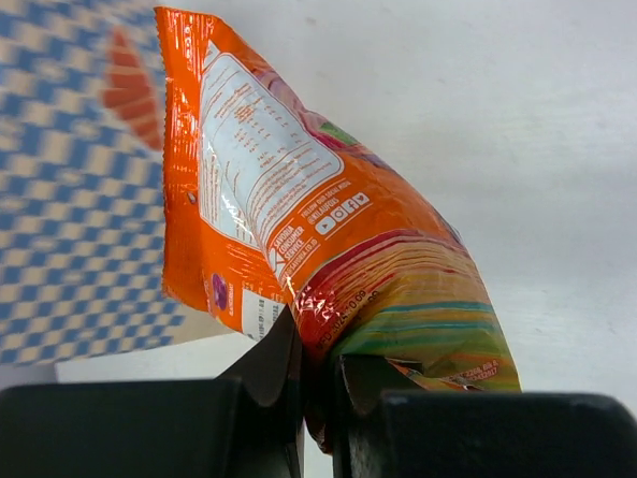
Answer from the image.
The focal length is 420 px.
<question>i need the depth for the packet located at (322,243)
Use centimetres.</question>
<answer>10.0 cm</answer>
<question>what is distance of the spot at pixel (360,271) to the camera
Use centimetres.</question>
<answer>9.7 cm</answer>
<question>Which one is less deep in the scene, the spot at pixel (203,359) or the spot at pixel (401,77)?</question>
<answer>the spot at pixel (401,77)</answer>
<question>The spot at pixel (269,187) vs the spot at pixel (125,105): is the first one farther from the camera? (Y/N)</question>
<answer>N</answer>
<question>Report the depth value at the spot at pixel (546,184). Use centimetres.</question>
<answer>29.3 cm</answer>
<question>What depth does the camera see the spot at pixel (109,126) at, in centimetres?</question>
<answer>25.6 cm</answer>
